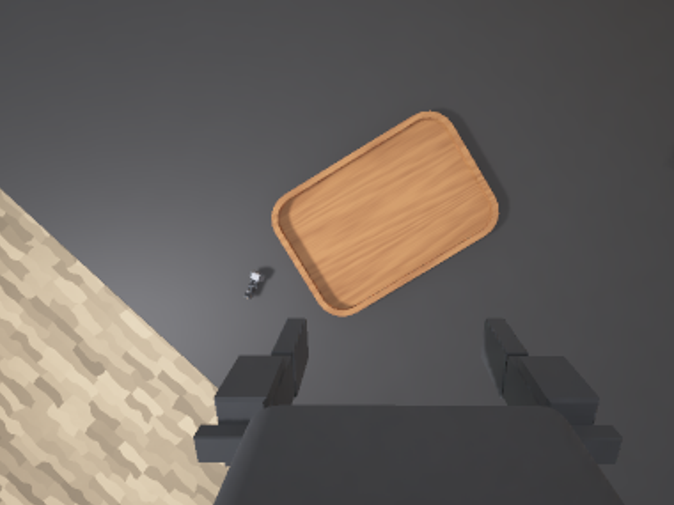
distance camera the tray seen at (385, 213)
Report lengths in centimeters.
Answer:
44.9cm
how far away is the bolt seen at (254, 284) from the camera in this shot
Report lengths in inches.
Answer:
18.2in
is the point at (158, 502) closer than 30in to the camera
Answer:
No
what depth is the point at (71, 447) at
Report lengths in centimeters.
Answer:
144.1cm
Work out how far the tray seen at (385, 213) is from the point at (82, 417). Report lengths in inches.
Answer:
60.0in
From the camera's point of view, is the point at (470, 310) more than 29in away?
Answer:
No
